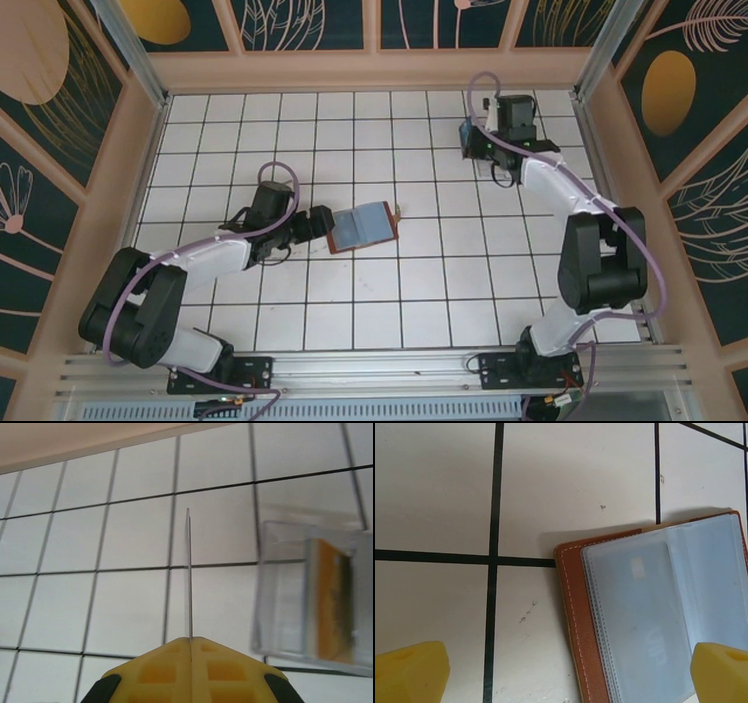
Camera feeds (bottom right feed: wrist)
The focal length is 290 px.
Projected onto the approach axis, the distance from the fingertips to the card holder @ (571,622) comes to 1.3 in.
